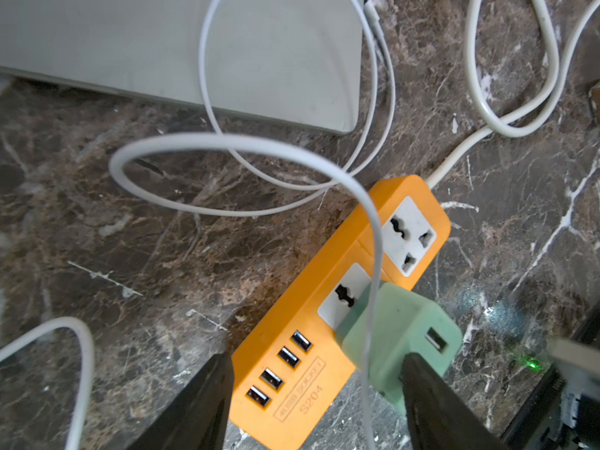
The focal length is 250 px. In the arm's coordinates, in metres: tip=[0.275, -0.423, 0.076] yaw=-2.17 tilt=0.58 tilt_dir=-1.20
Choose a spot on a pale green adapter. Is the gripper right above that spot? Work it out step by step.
Pale green adapter: at (396, 335)
Going straight down, the gripper lands at: (290, 331)
Gap right in the picture ~ 0.035 m
Gap up in the picture ~ 0.008 m
Picture right, in the arm's axes = (cos(yaw), sin(yaw)) = (cos(-2.17), sin(-2.17)) = (-0.564, -0.826)
Picture up, in the arm's axes = (-sin(yaw), cos(yaw)) = (0.826, -0.564)
Move = gap right * picture right + gap up * picture up = 0.035 * (-0.564, -0.826) + 0.008 * (0.826, -0.564) = (-0.013, -0.033) m
New position = tip + move = (0.275, -0.423) + (-0.013, -0.033) = (0.262, -0.456) m
Distance to move = sqrt((-0.013)**2 + (-0.033)**2) = 0.035 m
Lined up (within 0.02 m)? 0.035 >= 0.02, so no
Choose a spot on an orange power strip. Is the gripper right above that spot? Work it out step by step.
Orange power strip: at (377, 197)
Going straight down, the gripper lands at: (290, 331)
Gap right in the picture ~ 0.059 m
Gap up in the picture ~ 0.067 m
Picture right, in the arm's axes = (cos(yaw), sin(yaw)) = (cos(-2.17), sin(-2.17)) = (-0.564, -0.826)
Picture up, in the arm's axes = (-sin(yaw), cos(yaw)) = (0.826, -0.564)
Move = gap right * picture right + gap up * picture up = 0.059 * (-0.564, -0.826) + 0.067 * (0.826, -0.564) = (0.022, -0.087) m
New position = tip + move = (0.275, -0.423) + (0.022, -0.087) = (0.297, -0.510) m
Distance to move = sqrt(0.022**2 + (-0.087)**2) = 0.090 m
Lined up (within 0.02 m)? 0.090 >= 0.02, so no
